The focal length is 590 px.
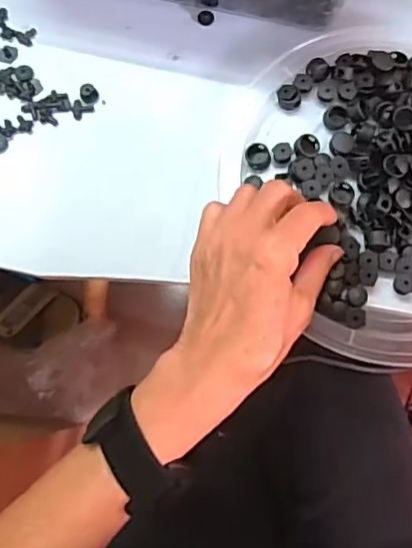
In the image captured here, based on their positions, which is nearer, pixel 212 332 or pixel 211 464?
pixel 212 332

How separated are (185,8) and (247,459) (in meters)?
0.36

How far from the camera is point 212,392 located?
32.8 cm

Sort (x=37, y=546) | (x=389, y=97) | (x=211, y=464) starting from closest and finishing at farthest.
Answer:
1. (x=37, y=546)
2. (x=389, y=97)
3. (x=211, y=464)

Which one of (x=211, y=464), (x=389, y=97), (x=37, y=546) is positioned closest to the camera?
(x=37, y=546)

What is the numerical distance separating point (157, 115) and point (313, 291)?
17.2 centimetres

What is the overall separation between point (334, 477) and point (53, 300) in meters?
0.72

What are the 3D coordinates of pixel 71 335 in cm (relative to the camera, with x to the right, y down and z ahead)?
(-20.9, 8.7, 103.5)

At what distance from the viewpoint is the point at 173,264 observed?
0.39m

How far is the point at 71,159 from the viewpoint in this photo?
414mm

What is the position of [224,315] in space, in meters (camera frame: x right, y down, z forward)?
(0.012, 0.019, 0.324)

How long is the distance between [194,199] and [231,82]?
9.2 cm

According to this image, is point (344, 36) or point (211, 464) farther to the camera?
point (211, 464)

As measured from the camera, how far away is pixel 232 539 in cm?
50.8

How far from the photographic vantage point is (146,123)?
41.6 centimetres

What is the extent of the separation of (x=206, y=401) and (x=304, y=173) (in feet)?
0.53

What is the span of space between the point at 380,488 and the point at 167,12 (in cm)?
38.7

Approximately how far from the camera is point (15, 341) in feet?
3.56

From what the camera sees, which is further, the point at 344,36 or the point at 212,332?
the point at 344,36

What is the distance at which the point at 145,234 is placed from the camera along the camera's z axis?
1.313 ft

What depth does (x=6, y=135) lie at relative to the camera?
416mm

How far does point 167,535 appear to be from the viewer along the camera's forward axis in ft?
1.69

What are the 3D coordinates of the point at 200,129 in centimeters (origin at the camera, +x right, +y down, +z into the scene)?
(-0.3, -10.5, 41.2)
